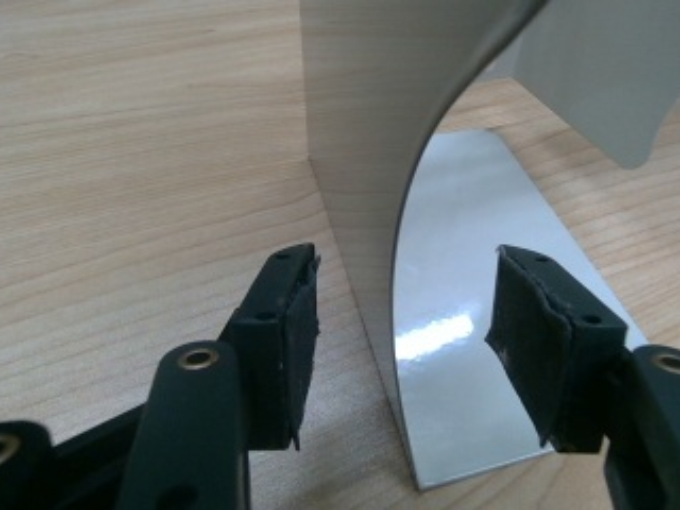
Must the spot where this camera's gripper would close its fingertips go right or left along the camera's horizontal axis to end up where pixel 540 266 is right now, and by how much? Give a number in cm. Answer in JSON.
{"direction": "right", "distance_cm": 2.4}

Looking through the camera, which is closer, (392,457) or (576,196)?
(392,457)

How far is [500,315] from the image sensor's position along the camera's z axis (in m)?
0.097

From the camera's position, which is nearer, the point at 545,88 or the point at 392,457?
the point at 392,457

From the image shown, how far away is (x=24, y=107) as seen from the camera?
21.6cm

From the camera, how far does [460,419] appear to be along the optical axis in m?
0.125

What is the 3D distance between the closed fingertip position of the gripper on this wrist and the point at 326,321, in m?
0.040

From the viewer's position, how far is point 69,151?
19.6 centimetres

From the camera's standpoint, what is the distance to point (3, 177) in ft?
0.607

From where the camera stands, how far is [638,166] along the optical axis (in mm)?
197

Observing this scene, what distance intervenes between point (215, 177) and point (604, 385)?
0.158 meters

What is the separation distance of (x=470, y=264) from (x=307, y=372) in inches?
3.51

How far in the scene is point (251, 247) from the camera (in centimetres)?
16.4

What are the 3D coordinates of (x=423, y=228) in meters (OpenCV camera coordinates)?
(0.031, -0.010, 0.171)

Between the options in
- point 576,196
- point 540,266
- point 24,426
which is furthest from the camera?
point 576,196

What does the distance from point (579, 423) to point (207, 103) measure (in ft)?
0.675

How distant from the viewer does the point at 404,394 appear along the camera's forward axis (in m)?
0.130

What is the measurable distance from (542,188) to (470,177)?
0.030 meters

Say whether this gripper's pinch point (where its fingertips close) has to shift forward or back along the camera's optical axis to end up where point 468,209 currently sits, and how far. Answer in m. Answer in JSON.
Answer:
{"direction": "forward", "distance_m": 0.065}

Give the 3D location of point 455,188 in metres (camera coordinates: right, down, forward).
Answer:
(0.047, -0.027, 0.186)

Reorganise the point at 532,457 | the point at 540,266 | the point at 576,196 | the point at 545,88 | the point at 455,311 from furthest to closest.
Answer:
the point at 545,88
the point at 576,196
the point at 455,311
the point at 532,457
the point at 540,266

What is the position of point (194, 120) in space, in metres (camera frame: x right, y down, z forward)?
(-0.066, -0.061, 0.213)

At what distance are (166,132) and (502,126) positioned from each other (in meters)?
0.153

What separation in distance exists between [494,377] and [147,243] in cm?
12.3

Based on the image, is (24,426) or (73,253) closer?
(24,426)

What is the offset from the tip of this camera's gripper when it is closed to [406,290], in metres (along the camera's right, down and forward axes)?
(0.007, 0.004, 0.040)

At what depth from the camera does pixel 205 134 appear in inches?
8.07
